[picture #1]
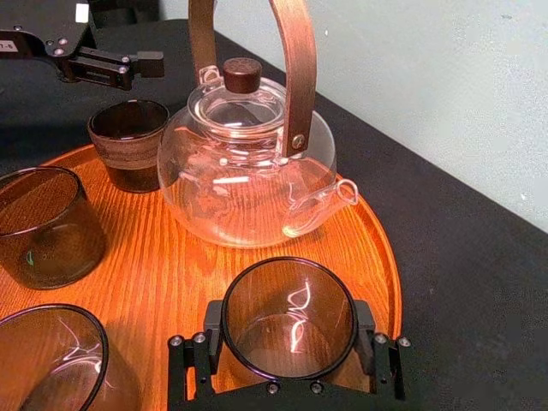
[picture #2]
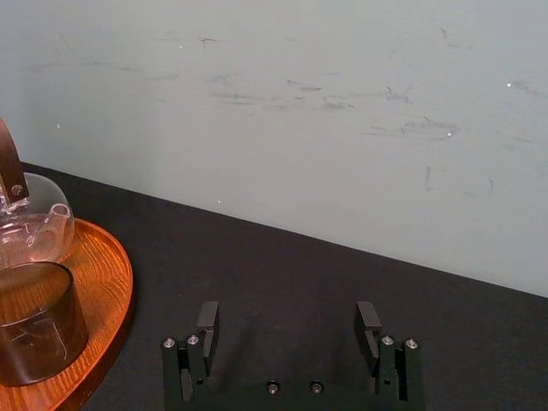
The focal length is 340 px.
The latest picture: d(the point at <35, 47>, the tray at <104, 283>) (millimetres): 401
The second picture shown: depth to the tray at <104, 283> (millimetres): 327
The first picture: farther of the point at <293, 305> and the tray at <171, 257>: tray at <171, 257>
